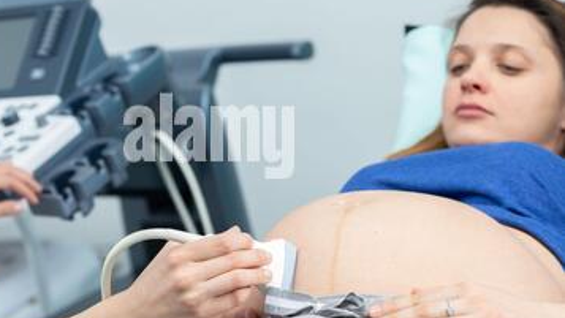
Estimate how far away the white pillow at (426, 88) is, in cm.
180.6
